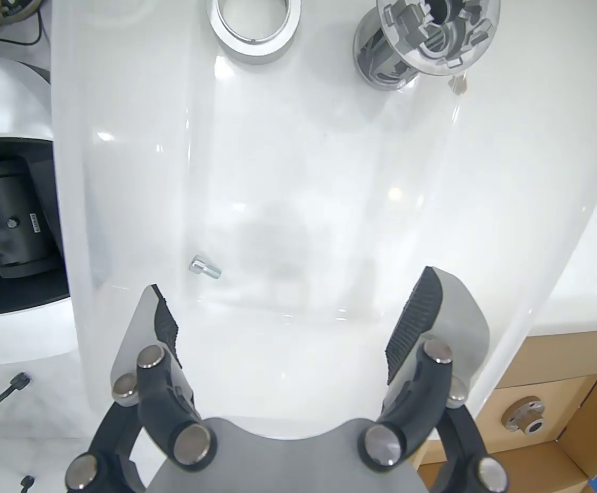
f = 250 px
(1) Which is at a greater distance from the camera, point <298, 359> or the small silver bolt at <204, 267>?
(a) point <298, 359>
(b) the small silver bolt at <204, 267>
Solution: a
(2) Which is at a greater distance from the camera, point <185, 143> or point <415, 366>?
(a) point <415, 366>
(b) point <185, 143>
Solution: b
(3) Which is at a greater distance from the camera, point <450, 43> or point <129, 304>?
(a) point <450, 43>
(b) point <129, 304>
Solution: b
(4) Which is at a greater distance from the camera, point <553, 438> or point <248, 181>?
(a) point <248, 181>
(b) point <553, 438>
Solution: b
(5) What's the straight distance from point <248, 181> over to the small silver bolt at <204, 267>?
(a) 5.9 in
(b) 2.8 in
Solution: b
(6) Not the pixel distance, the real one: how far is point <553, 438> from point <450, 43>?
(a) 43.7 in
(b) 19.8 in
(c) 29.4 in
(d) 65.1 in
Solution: b
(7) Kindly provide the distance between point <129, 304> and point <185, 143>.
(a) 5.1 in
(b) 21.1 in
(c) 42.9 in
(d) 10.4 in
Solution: a
